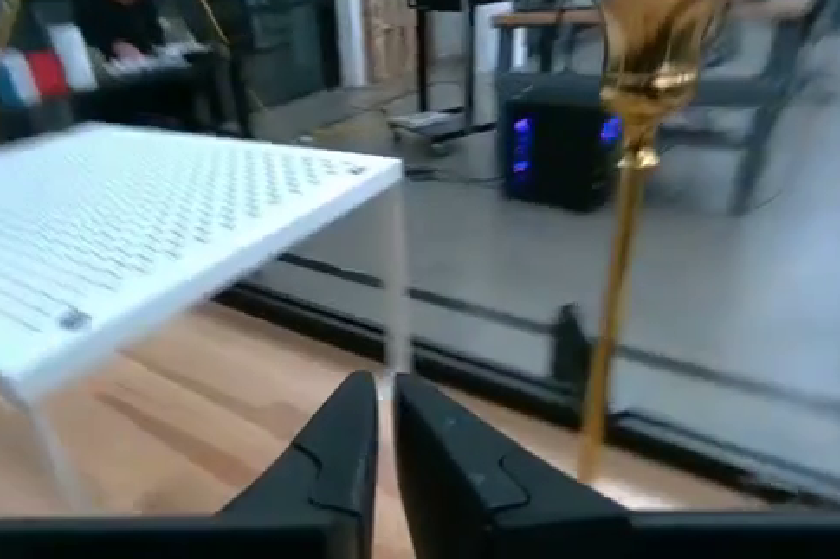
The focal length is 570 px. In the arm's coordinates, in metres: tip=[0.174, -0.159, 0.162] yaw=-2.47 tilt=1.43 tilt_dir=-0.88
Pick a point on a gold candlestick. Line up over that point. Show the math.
Gold candlestick: at (660, 18)
Going straight down, the gripper lands at: (404, 497)
Gap right in the picture ≈ 0.073 m
Gap up in the picture ≈ 0.062 m
Picture right, in the arm's axes = (cos(yaw), sin(yaw)) = (cos(-2.47), sin(-2.47)) = (-0.783, -0.622)
Picture up, in the arm's axes = (-sin(yaw), cos(yaw)) = (0.622, -0.783)
Move = gap right × picture right + gap up × picture up = 0.073 × (-0.783, -0.622) + 0.062 × (0.622, -0.783) = (-0.019, -0.094) m
New position = tip + move = (0.174, -0.159) + (-0.019, -0.094) = (0.155, -0.253) m
Distance to move = √((-0.019)² + (-0.094)²) = 0.096 m
Lined up already (within 0.02 m)? 0.096 ≥ 0.02, so no
